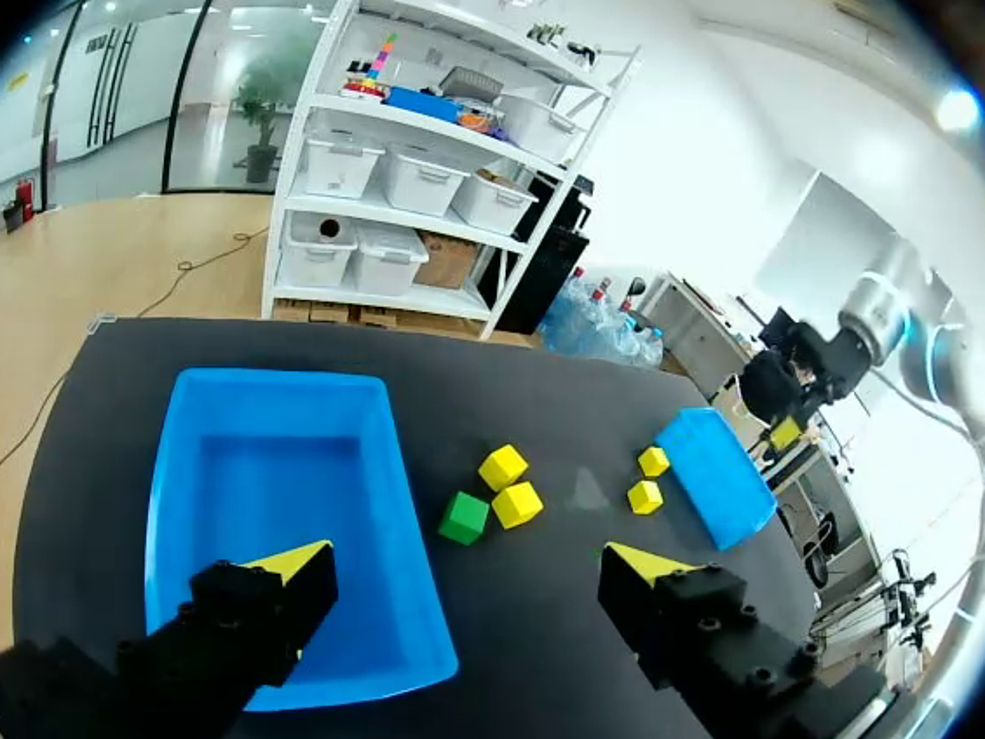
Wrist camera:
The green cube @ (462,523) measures 3.5 cm across.
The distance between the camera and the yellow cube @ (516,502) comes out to 31.8 cm.
